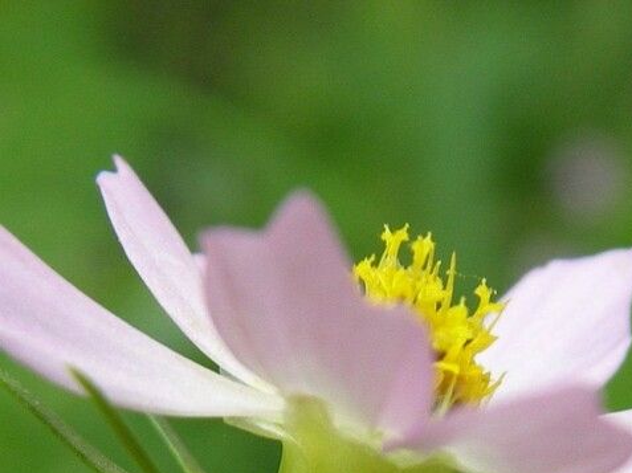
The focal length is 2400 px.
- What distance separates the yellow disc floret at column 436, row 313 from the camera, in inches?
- 5.4 in
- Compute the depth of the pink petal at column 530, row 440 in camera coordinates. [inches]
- 4.2 in
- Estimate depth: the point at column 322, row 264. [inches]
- 4.1 in
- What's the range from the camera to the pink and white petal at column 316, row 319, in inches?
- 4.2 in
